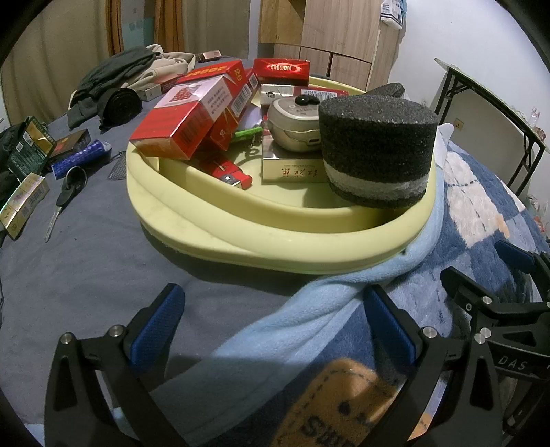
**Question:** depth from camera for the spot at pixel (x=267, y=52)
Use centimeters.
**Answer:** 167.1

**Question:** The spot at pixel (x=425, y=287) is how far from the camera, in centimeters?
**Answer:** 10.2

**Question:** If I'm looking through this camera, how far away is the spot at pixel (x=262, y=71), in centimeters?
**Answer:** 16.2

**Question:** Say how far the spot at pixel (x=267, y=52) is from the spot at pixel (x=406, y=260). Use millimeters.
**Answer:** 2427

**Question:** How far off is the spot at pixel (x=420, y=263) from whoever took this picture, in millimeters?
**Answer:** 112

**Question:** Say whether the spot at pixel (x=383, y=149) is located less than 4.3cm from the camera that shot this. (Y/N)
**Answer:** N

